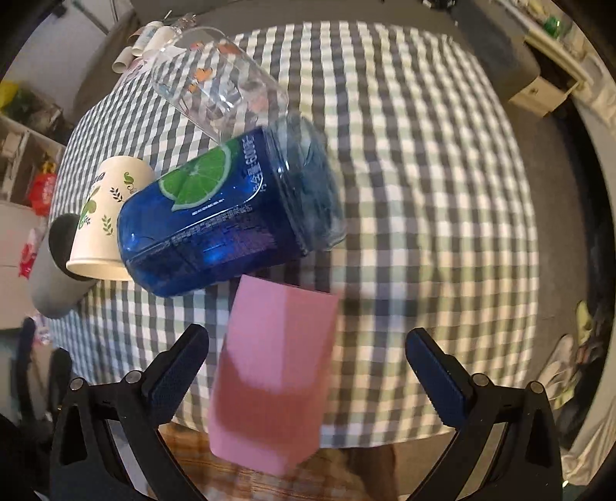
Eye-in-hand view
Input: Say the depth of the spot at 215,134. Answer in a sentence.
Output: The camera sees the spot at 215,134 at a depth of 4.8 inches.
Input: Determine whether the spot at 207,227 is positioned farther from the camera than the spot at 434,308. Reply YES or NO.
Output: NO
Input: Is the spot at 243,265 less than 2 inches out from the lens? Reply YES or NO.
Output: NO
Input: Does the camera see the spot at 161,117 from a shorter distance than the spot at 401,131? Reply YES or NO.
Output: NO
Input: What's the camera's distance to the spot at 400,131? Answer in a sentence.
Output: From where the picture was taken, the spot at 400,131 is about 5.7 inches away.
